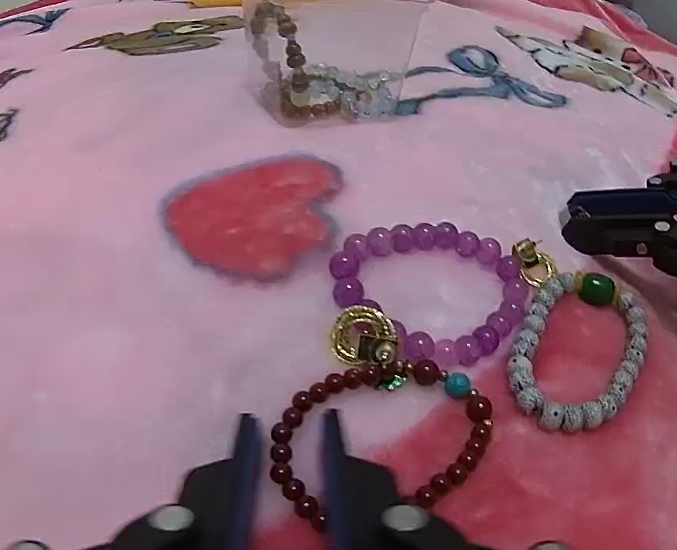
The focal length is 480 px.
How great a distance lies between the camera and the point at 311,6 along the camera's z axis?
0.21 metres

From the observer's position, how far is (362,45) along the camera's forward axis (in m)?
0.23

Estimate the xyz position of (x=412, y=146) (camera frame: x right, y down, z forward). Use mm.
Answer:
(39, -67, 240)

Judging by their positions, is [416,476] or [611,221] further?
[611,221]

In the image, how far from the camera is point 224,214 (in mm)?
176

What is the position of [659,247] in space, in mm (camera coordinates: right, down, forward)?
(132, -14, 163)

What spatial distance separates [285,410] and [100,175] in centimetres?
14.5

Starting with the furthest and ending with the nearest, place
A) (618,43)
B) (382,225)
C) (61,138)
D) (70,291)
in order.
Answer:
1. (618,43)
2. (61,138)
3. (382,225)
4. (70,291)

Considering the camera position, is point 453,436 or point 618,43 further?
point 618,43

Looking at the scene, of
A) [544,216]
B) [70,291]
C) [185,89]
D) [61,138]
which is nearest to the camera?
[70,291]

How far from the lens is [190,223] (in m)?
0.17

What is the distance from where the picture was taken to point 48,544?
84 mm

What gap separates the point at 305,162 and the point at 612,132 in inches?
9.71

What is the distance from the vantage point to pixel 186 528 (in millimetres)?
70

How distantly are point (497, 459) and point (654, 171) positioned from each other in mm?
273

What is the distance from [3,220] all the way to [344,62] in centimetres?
18.4

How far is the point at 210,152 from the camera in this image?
21.7 cm

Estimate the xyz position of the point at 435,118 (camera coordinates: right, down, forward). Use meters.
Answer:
(0.060, -0.095, 0.273)

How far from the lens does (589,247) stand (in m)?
0.19

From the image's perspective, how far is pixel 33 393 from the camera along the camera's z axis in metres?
0.11

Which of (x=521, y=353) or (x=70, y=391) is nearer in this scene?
(x=70, y=391)

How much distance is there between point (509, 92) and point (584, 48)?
325mm

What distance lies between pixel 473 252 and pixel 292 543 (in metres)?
0.12
